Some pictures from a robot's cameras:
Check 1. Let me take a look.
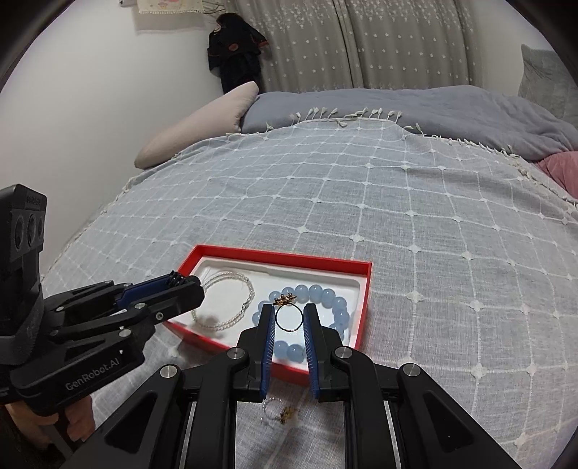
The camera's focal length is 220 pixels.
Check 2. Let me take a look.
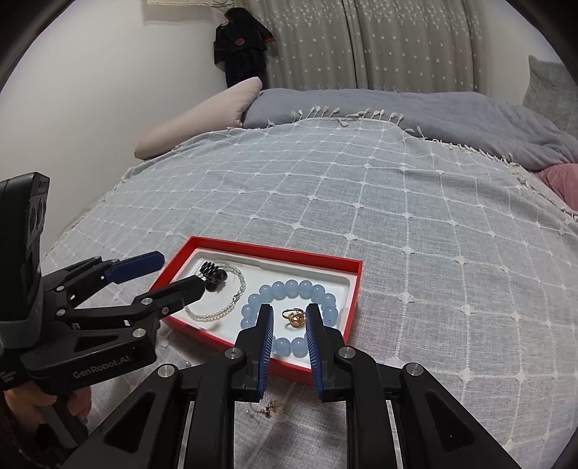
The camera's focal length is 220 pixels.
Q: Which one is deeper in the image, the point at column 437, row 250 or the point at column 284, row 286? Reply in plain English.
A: Farther: the point at column 437, row 250
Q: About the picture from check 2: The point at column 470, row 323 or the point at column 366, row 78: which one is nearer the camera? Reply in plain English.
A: The point at column 470, row 323 is closest.
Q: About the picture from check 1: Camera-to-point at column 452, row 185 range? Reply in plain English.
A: The camera is 299 millimetres from the point at column 452, row 185.
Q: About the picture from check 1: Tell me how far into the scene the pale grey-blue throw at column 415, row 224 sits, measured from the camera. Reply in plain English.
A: 259 millimetres from the camera.
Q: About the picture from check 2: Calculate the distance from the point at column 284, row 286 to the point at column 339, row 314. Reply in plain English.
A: They're about 50 millimetres apart.
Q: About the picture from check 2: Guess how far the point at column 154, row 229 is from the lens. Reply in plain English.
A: Approximately 365 millimetres.
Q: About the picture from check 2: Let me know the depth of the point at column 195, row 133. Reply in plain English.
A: Approximately 751 millimetres.
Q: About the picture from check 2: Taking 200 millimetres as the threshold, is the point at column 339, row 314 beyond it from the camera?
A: no
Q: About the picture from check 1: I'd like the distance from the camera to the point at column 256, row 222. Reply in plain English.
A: 325 millimetres.
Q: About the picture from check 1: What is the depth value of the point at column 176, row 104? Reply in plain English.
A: Close to 1361 millimetres.
